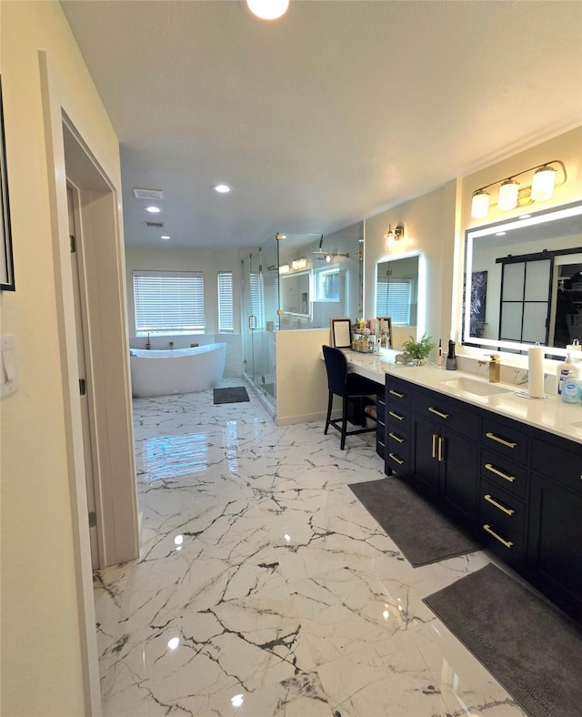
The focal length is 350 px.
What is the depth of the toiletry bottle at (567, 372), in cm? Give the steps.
Endpoints: (569, 353), (559, 395)
Physical span: about 24.1 cm
Apparent span = sqrt((569 - 559)^2 + (395 - 353)^2) = 43 px
Distance from the camera = focal length * physical span / apparent span = 350 * 24.1 / 43 = 196.2 cm
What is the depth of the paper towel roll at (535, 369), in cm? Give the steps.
Endpoints: (536, 346), (536, 399)
Physical span: about 30.7 cm
Apparent span = 399 - 346 = 53 px
Distance from the camera = focal length * physical span / apparent span = 350 * 30.7 / 53 = 202.7 cm
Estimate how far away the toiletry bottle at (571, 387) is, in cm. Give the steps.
Endpoints: (569, 373), (570, 404)
Physical span: about 16.8 cm
Apparent span = sqrt((570 - 569)^2 + (404 - 373)^2) = 31 px
Distance from the camera = focal length * physical span / apparent span = 350 * 16.8 / 31 = 189.7 cm
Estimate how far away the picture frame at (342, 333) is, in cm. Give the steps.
Endpoints: (341, 318), (341, 349)
Physical span: about 38.1 cm
Apparent span = 349 - 318 = 31 px
Distance from the camera = focal length * physical span / apparent span = 350 * 38.1 / 31 = 430.2 cm
